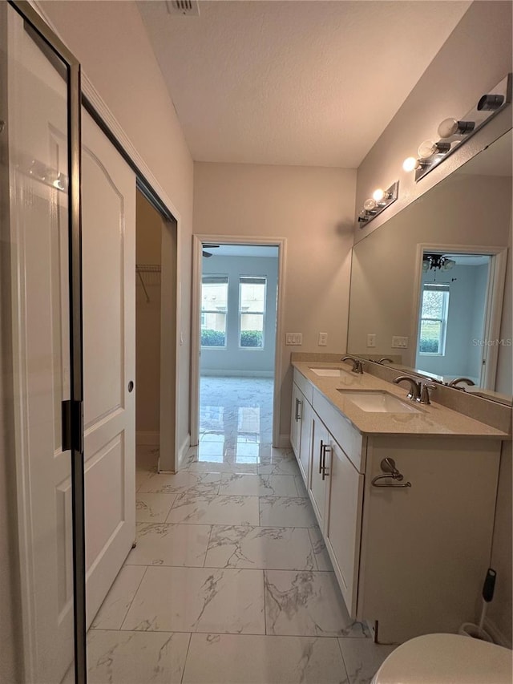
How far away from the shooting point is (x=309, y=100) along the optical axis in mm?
1993

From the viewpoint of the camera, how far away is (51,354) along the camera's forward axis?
85 cm

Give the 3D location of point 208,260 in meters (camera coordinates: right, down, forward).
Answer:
(-1.10, -1.89, 6.76)

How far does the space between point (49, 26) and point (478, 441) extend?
6.25 feet

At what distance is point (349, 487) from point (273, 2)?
2266mm

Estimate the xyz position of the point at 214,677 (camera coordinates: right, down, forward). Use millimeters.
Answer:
(-155, 1237, 1078)

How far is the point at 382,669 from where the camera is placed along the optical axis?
0.75m

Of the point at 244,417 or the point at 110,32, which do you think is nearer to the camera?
the point at 110,32

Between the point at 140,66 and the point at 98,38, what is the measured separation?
48 cm

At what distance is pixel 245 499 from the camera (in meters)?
2.16

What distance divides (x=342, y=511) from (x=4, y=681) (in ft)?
3.89

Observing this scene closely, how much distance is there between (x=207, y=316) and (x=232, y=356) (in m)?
1.13

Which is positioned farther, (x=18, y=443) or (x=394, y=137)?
(x=394, y=137)

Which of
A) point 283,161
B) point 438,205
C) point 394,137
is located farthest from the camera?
point 283,161

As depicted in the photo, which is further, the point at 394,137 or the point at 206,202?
the point at 206,202

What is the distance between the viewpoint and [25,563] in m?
0.80

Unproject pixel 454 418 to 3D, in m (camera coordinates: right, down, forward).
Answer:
(0.88, 0.34, 1.30)

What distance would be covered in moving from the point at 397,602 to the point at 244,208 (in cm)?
295

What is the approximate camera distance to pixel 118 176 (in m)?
1.36

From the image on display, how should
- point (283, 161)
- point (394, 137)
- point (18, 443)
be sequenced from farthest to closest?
point (283, 161)
point (394, 137)
point (18, 443)

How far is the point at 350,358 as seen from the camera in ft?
9.04

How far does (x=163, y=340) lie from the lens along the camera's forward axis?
2383 millimetres

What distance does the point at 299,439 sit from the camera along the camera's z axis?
96.7 inches
